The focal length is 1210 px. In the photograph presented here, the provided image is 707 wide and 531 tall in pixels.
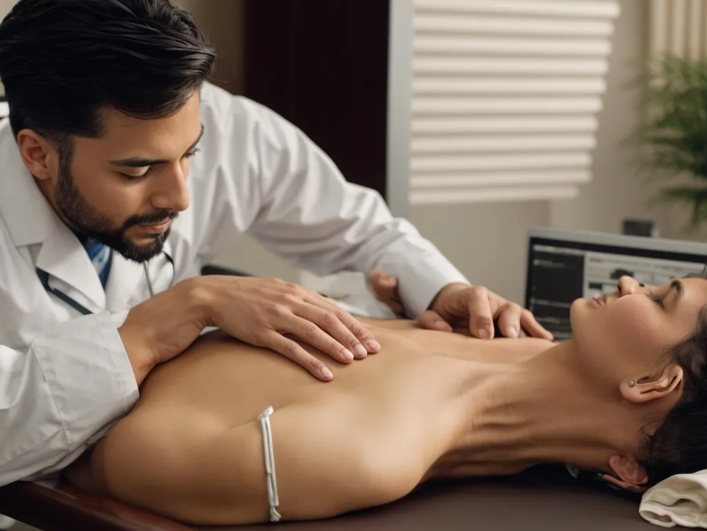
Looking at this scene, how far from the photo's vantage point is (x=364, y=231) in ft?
7.07

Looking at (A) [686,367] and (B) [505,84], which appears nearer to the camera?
(A) [686,367]

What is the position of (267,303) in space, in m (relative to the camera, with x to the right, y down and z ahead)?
(-0.10, 0.05, 1.48)

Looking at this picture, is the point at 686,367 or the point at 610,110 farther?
the point at 610,110

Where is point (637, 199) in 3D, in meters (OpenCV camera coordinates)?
(0.93, -0.22, 4.14)

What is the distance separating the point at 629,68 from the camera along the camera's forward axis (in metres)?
4.02

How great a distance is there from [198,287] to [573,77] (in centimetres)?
215

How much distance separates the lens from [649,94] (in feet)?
12.5

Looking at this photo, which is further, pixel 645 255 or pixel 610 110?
pixel 610 110

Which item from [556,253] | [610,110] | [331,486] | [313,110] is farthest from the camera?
[610,110]

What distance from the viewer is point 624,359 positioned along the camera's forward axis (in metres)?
1.45

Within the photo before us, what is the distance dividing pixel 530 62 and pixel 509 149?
0.23 meters

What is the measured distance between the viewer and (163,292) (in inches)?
59.4

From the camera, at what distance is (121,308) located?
1840 millimetres

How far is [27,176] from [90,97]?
20cm

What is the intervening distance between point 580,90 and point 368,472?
2337mm

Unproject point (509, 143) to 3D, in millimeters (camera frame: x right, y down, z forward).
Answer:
(417, -329, 3342)

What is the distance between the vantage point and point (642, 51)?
403 centimetres

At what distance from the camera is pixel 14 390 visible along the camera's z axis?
1347 millimetres

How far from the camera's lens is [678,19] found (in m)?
3.94

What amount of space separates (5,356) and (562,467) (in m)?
0.71

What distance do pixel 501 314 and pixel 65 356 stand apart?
66cm

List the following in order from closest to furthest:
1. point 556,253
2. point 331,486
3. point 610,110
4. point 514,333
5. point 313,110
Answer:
point 331,486
point 514,333
point 556,253
point 313,110
point 610,110
